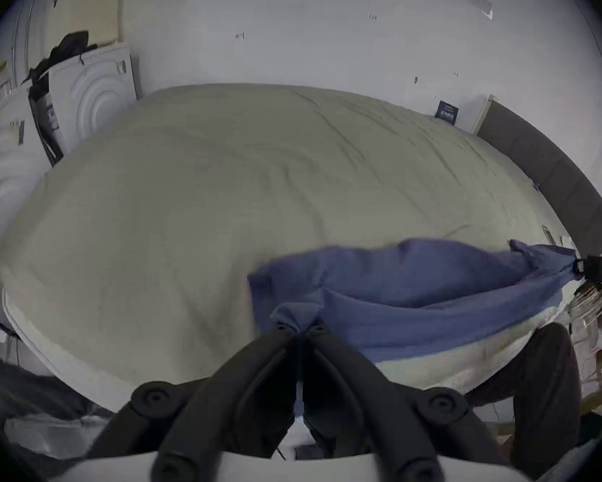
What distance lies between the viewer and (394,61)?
0.74 m

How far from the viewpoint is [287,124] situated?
0.42 meters

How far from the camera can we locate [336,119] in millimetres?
488

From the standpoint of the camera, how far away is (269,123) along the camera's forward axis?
1.365ft

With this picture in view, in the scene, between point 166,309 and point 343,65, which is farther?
point 343,65

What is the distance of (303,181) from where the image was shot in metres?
0.29

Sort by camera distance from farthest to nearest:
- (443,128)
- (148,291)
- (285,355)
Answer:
(443,128), (148,291), (285,355)

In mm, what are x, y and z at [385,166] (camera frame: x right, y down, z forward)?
(164, -142, 357)

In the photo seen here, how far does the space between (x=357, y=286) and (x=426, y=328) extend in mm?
79

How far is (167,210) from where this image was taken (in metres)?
0.23

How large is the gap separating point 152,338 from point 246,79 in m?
1.17

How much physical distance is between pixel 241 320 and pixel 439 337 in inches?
7.34

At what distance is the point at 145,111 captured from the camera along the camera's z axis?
0.48m

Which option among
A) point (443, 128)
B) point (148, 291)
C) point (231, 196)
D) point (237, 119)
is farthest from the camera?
point (443, 128)

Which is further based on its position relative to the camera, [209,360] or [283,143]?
[283,143]

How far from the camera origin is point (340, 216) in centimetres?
26.0

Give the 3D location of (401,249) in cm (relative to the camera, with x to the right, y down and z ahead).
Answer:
(11.8, 1.1, 22.3)

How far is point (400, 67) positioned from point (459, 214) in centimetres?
103.0

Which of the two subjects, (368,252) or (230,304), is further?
(368,252)

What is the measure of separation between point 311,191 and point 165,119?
49.2cm

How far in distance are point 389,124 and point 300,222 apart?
1.771 feet

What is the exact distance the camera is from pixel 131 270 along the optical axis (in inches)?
6.86

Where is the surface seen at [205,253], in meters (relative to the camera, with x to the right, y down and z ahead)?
(-0.100, 0.013, 0.202)
